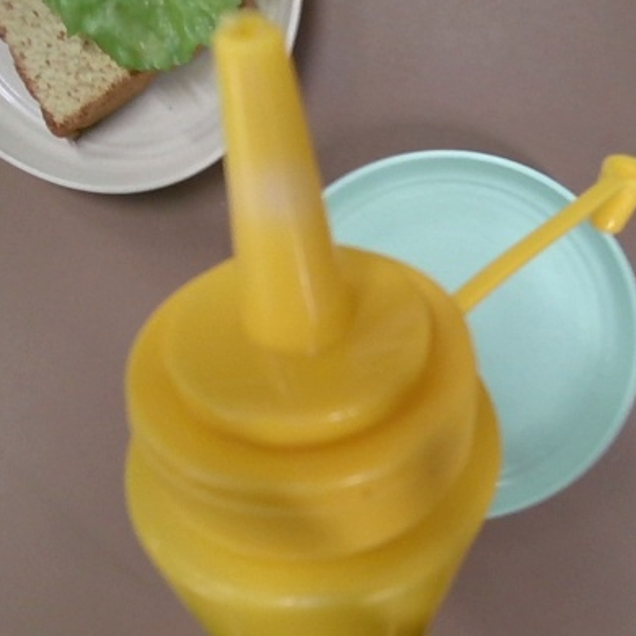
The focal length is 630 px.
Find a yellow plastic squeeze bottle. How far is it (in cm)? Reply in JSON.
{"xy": [309, 465], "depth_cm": 7.1}
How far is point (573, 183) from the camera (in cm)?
30.8
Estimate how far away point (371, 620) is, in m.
0.079
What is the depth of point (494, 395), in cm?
34.9
